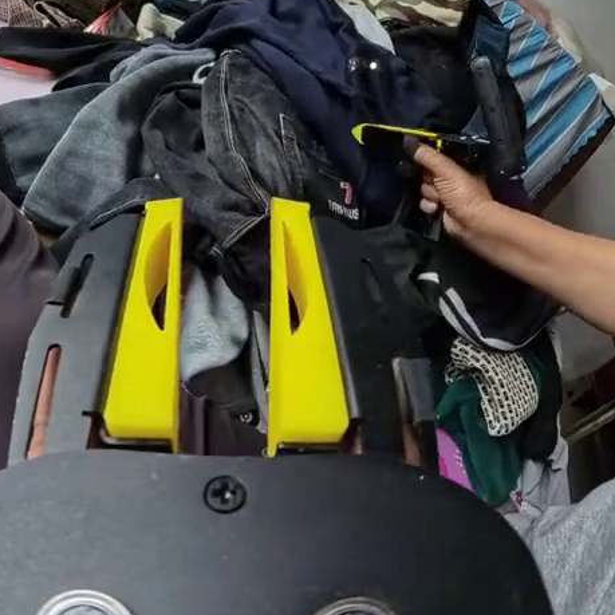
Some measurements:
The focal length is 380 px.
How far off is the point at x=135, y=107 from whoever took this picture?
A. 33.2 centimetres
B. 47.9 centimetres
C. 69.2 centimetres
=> A.
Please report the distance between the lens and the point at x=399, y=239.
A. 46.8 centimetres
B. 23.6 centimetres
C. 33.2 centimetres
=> A.
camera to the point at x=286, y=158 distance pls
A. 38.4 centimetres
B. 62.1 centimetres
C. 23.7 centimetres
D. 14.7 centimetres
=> A.
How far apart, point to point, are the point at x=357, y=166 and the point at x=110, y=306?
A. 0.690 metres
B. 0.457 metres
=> B.
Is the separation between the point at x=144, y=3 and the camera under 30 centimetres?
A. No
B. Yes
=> A.
